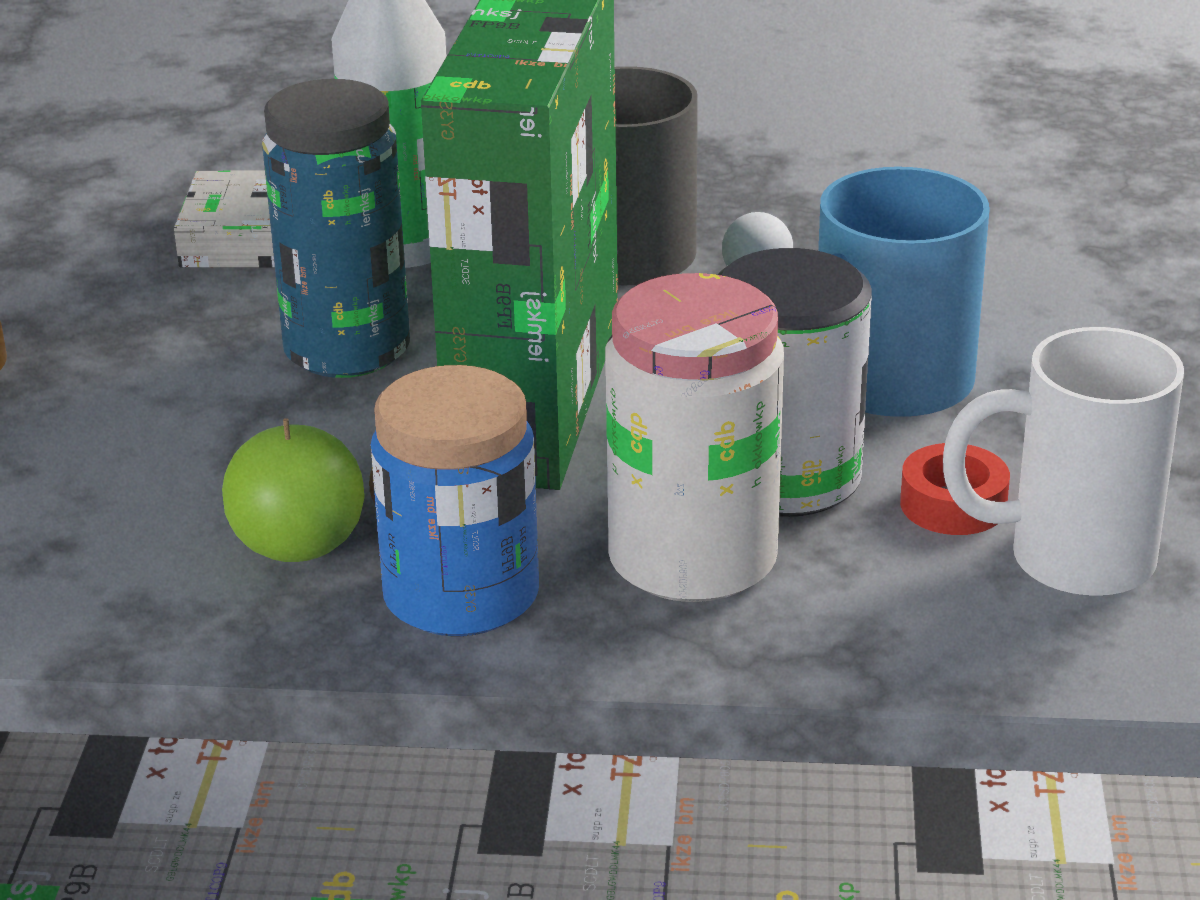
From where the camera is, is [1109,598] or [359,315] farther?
[359,315]

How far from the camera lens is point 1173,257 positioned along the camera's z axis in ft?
4.358

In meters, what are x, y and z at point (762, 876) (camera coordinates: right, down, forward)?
(0.145, 0.381, 2.090)

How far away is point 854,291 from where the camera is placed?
1.076 metres

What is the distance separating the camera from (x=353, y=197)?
117.0 centimetres

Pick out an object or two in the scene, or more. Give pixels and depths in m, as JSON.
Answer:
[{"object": "box", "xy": [527, 207], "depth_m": 1.057}]

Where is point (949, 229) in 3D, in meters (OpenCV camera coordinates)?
(0.181, -0.114, 1.210)

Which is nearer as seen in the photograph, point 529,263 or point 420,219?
point 529,263

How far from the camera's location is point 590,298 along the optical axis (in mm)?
1177

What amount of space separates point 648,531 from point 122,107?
640mm

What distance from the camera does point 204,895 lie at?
2080 millimetres

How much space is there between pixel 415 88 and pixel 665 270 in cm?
17.2

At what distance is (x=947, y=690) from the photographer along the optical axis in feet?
3.297

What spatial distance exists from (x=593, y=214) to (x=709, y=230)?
0.692ft

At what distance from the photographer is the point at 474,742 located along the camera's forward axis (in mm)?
1018

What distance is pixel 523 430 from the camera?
3.308ft

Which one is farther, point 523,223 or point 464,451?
point 523,223

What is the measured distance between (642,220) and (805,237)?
116mm
